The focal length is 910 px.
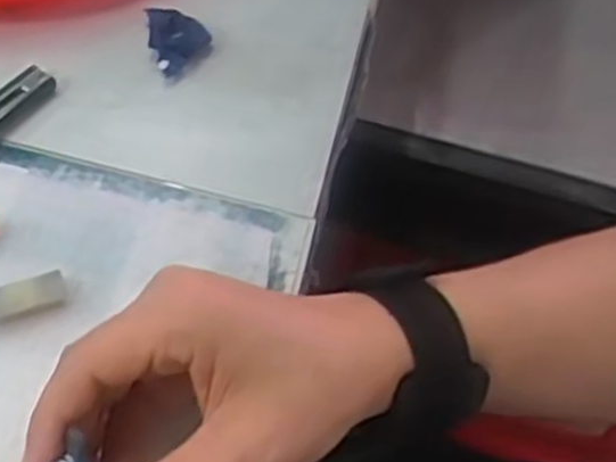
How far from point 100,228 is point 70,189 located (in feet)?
0.082

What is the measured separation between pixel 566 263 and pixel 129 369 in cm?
17.7

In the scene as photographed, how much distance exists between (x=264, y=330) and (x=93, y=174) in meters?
0.131

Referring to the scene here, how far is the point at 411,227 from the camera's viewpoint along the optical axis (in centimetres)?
63.2

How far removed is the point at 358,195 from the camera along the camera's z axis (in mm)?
609

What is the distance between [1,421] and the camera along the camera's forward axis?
320mm

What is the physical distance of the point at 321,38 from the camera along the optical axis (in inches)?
17.41

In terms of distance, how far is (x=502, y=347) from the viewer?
33.6 cm

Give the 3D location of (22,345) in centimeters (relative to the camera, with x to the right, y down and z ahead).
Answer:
(-10.7, 4.4, 33.5)

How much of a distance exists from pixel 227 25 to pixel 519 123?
0.388m

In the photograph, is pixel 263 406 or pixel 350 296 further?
pixel 350 296

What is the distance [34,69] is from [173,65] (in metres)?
0.065

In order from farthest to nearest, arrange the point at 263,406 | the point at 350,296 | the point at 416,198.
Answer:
the point at 416,198, the point at 350,296, the point at 263,406

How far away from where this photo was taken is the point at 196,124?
404 mm

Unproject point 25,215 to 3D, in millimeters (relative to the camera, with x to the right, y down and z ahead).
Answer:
(-116, -6, 365)

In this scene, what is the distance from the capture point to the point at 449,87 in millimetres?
760

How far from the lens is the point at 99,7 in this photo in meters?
0.424

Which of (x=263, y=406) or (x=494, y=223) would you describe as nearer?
(x=263, y=406)

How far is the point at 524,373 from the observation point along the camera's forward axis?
0.341m

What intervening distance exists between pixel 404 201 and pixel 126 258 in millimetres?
283

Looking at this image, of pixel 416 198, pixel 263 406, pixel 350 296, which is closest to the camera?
pixel 263 406

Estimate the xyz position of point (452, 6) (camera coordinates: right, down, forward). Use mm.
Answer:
(118, -188, 782)
